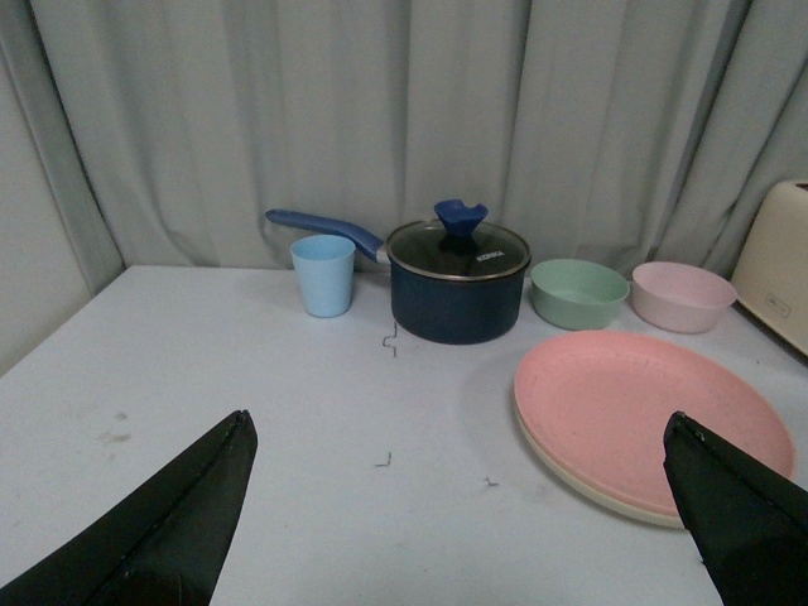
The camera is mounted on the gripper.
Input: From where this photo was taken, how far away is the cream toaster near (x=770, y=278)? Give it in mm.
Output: 603 mm
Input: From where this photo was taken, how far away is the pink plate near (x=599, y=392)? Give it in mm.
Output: 492 mm
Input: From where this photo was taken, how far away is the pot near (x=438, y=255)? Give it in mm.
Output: 566 mm
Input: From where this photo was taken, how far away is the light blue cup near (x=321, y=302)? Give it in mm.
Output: 611 mm
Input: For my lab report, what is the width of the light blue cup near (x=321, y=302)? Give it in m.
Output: 0.064 m
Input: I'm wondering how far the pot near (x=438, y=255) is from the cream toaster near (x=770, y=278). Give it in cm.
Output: 40.7 cm
